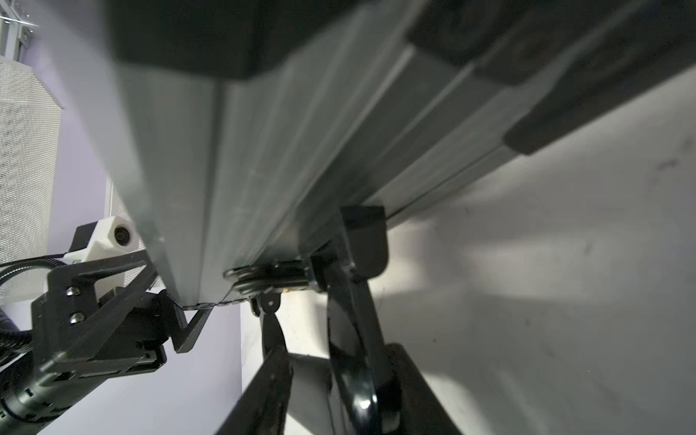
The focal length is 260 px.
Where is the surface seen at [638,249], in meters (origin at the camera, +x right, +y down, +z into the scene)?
(0.062, 0.006, 0.059)

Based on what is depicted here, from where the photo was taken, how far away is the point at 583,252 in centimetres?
6.6

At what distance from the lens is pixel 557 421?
0.234ft

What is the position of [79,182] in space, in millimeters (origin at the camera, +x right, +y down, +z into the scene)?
(-517, -63, 471)

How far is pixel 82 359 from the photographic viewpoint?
175 mm

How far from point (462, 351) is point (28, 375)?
309 mm

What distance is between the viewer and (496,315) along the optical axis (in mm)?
84

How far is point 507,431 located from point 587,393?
2.8 centimetres

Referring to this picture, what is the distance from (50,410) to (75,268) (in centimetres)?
11.3

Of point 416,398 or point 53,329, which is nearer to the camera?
point 416,398

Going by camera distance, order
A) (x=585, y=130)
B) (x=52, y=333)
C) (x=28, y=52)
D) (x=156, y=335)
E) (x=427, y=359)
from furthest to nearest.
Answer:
(x=28, y=52) > (x=156, y=335) > (x=52, y=333) > (x=427, y=359) > (x=585, y=130)

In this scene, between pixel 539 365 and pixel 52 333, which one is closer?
pixel 539 365

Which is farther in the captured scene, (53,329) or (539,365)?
(53,329)

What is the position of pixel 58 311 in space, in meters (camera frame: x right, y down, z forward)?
(-0.205, 0.062, 0.173)

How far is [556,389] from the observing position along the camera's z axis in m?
0.071

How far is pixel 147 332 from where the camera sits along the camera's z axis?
0.789ft

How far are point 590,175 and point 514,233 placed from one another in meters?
0.022

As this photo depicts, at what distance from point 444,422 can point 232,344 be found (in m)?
0.614

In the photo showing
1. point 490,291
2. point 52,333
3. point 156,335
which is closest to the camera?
point 490,291

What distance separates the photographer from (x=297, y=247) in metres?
0.102

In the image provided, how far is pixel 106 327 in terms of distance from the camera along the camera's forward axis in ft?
0.597

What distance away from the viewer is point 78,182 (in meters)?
0.470

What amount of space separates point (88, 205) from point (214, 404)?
0.452m
